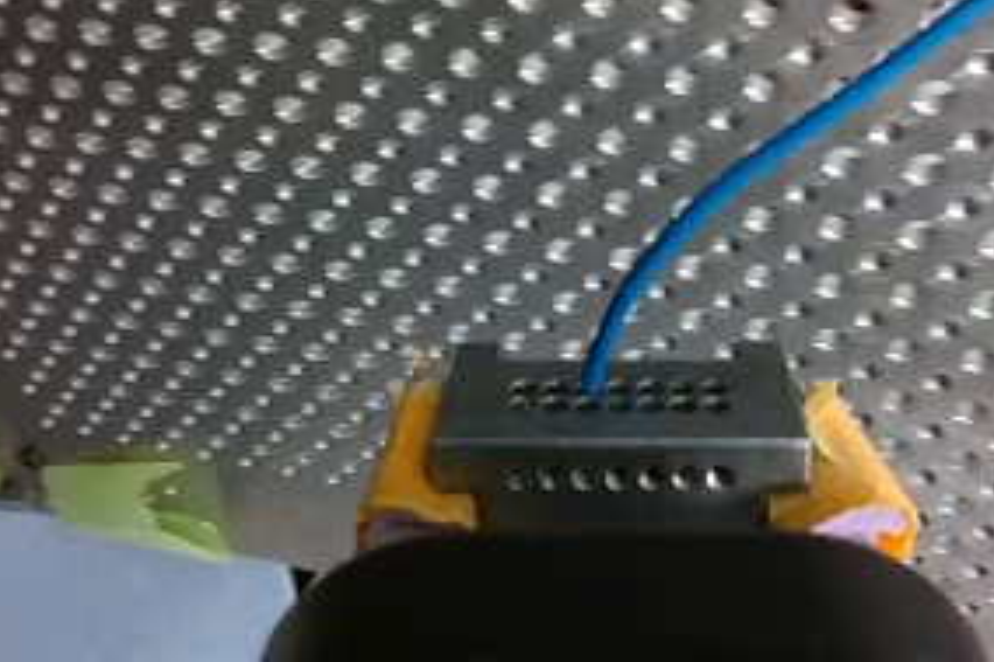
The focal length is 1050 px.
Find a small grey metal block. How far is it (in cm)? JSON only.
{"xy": [659, 457], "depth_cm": 11.5}
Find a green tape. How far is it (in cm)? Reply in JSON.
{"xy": [145, 502], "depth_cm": 44.7}
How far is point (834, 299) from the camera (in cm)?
29.4
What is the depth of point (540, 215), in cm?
30.7
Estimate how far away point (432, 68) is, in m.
0.29
